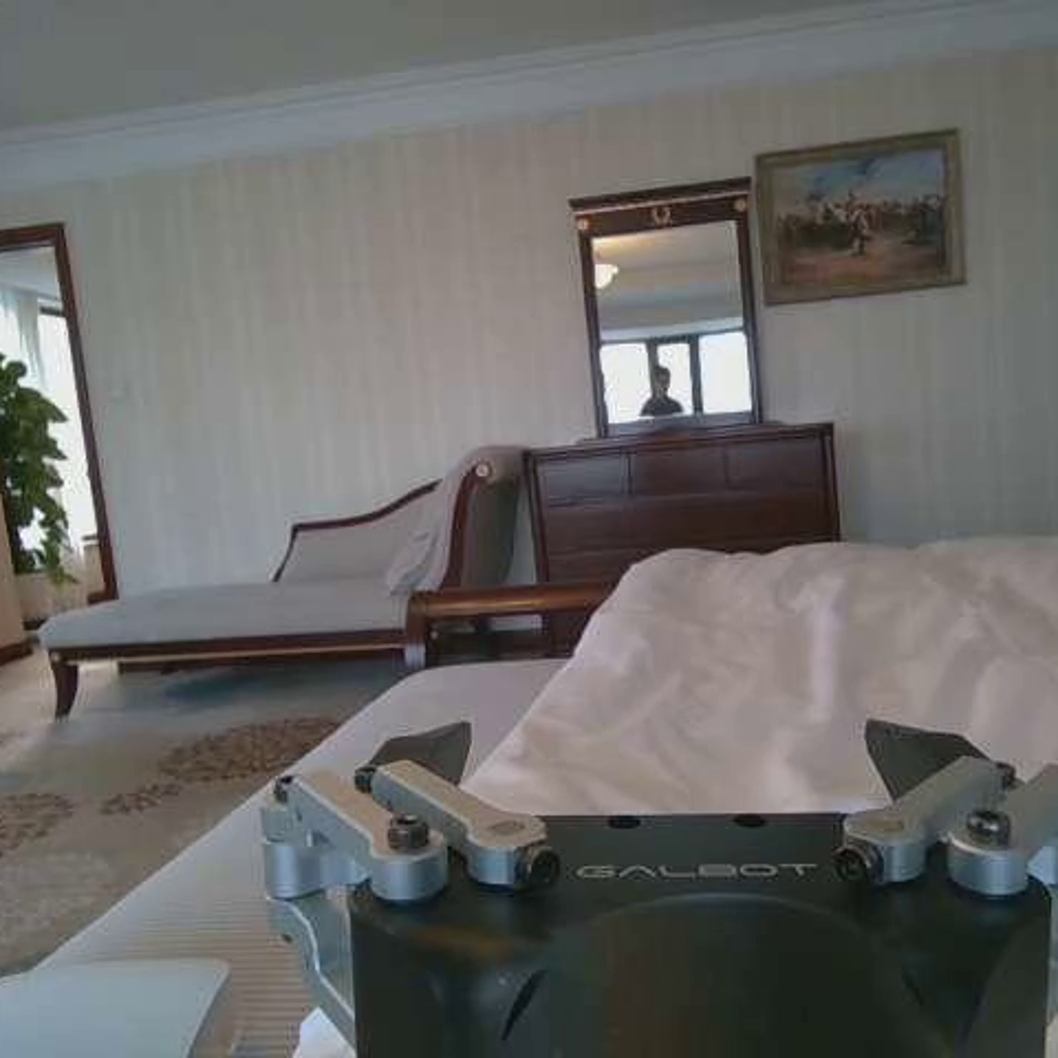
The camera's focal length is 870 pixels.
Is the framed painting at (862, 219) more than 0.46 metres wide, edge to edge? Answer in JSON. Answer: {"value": true}
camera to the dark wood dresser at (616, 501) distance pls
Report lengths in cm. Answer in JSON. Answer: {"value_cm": 330.2}
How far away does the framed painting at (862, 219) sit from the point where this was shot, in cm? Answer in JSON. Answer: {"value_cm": 353.0}
